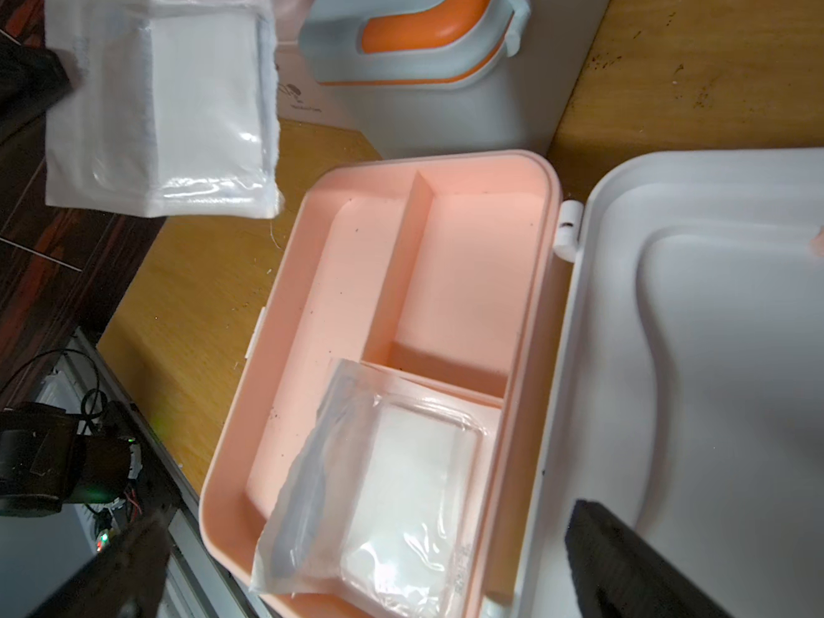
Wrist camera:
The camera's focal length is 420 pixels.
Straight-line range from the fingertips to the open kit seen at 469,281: 15 cm.
